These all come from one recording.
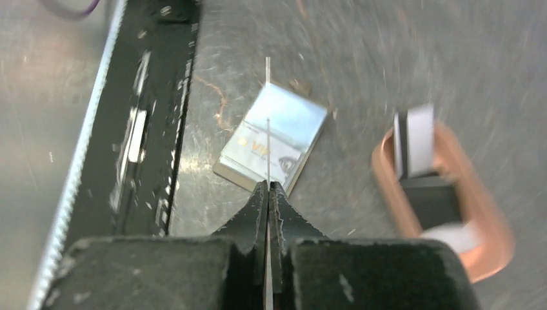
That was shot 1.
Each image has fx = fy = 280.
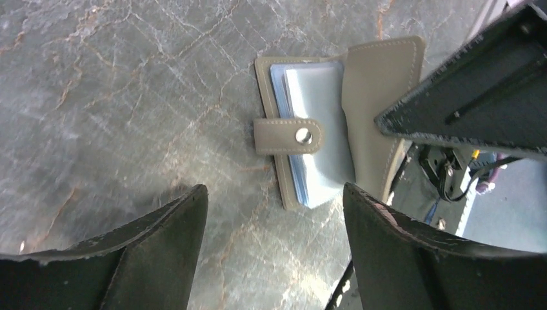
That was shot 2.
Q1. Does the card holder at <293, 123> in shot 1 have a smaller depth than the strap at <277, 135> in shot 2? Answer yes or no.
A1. No

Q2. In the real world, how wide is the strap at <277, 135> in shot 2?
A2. 0.022 metres

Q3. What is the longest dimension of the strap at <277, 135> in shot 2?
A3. 0.042 metres

